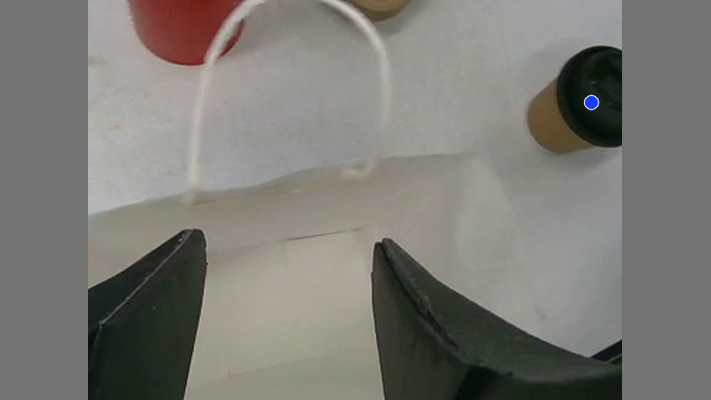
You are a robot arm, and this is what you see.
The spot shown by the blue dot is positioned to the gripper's right.
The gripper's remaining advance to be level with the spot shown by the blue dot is 261 mm.
